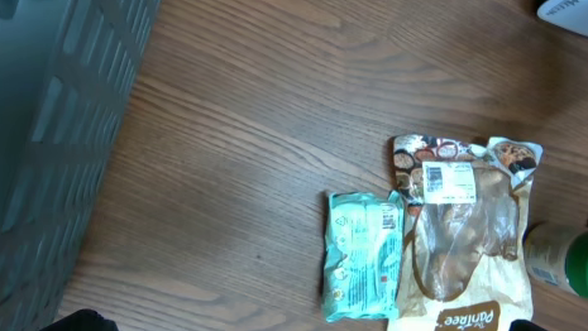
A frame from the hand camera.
As the crow flies, the spot at (14,310) to the basket seen at (29,152) is 4 inches.
The distance from the camera to the basket seen at (29,152) comes out to 6 inches.
The spot at (8,240) lies at roughly 6 inches from the camera.
